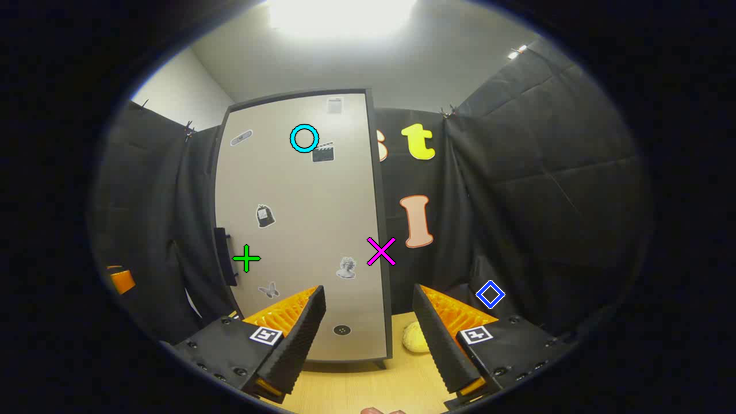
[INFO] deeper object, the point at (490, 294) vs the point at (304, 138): The point at (490, 294).
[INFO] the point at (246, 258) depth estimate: 33.0cm.
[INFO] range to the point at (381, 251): 36.4cm.
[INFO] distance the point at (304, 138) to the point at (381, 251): 31.9cm.
